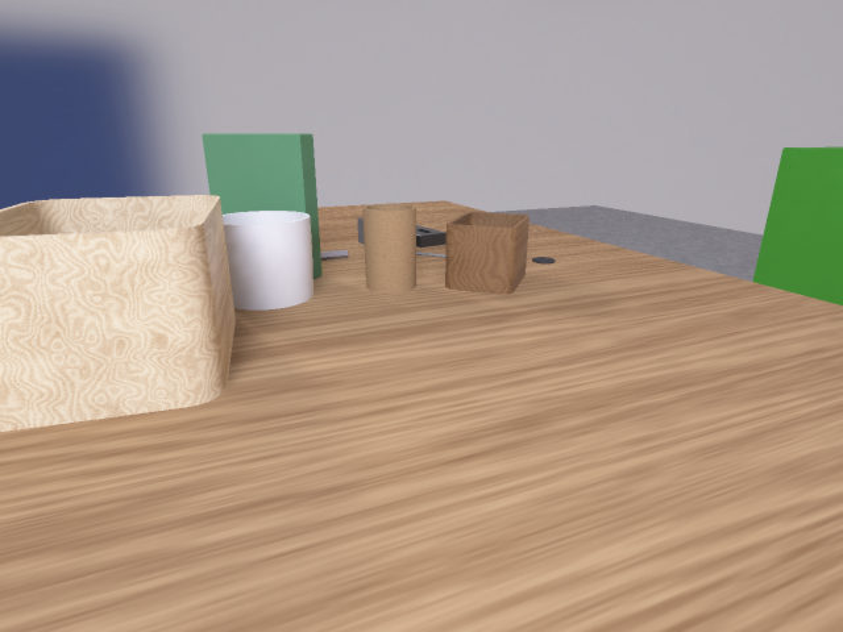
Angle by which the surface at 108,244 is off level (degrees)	90
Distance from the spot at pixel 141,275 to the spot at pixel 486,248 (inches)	10.6
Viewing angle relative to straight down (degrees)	70
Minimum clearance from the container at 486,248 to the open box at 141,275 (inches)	7.1
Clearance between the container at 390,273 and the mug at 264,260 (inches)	1.8
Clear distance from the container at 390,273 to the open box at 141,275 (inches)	4.6
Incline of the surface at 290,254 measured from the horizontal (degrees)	89
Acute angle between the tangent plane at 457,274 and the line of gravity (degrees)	0
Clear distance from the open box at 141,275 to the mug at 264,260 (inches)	0.5
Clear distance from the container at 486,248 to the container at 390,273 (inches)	1.0
